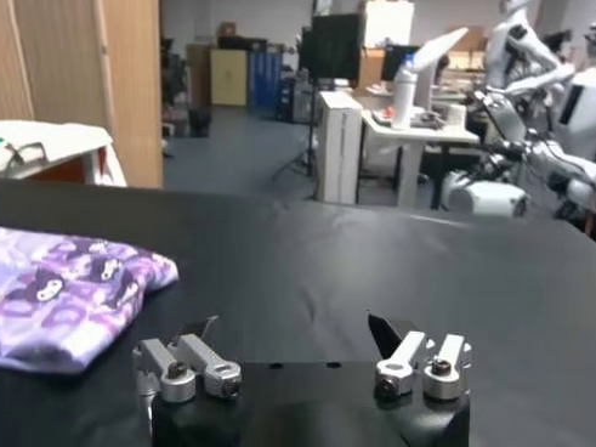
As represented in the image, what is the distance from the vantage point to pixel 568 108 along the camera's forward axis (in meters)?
1.731

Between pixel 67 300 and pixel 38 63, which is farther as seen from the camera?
pixel 38 63

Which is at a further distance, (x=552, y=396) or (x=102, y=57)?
(x=102, y=57)

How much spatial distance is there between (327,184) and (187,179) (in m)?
2.291

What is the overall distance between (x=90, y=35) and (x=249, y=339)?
2214 mm

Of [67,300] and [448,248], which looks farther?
[448,248]

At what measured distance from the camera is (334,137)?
4.467 ft

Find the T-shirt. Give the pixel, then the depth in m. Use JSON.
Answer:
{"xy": [20, 292], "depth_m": 0.367}

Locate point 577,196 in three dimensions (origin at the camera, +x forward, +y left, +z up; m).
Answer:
(1.728, -1.168, 0.114)

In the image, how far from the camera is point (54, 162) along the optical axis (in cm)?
107.2

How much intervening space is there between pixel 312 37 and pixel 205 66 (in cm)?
566.9

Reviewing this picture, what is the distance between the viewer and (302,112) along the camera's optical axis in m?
6.320

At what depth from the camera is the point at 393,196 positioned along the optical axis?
10.659 ft

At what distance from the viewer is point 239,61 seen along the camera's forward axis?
290.47 inches

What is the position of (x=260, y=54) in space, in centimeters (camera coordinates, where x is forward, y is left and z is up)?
(729.1, 69.6, 308.5)

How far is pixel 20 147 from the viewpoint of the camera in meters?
0.972

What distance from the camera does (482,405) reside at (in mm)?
321

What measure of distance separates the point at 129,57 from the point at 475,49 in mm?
4970
